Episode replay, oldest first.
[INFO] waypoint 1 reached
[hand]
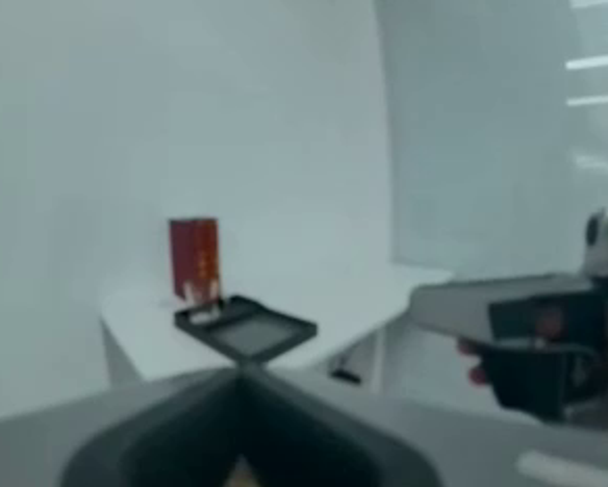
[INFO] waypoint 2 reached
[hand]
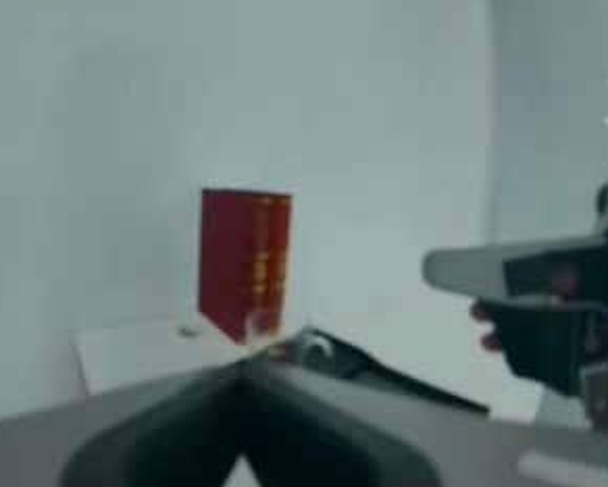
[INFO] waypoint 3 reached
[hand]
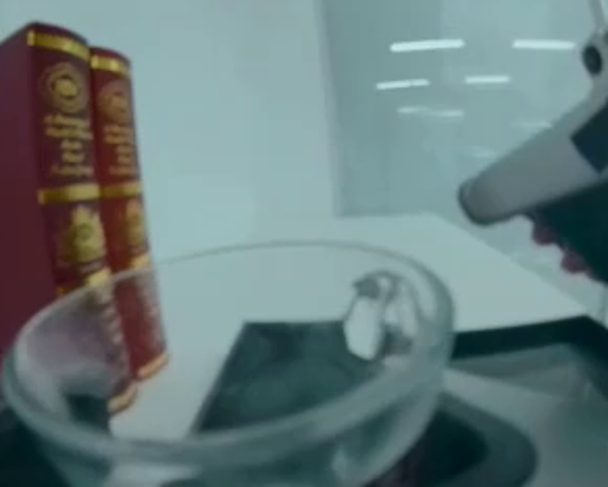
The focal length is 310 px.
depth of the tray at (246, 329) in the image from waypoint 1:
2.5 feet.
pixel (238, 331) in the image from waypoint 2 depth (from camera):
1.7 feet.
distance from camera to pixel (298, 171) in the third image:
3.4 feet.
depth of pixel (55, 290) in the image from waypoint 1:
2.4 feet.
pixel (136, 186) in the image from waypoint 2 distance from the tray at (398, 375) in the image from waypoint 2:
1.7 feet.
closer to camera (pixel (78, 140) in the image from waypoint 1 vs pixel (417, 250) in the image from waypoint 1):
Pixel (78, 140) in the image from waypoint 1.
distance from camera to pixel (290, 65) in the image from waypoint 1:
4.2 feet.
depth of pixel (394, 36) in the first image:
4.3 feet.
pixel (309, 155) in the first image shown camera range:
4.7 feet.
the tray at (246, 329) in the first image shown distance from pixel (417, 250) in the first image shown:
3.1 feet.
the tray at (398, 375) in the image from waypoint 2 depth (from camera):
1.5 feet.
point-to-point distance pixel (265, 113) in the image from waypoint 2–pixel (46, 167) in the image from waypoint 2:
1.5 feet.
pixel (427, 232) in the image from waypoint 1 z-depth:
4.5 feet.
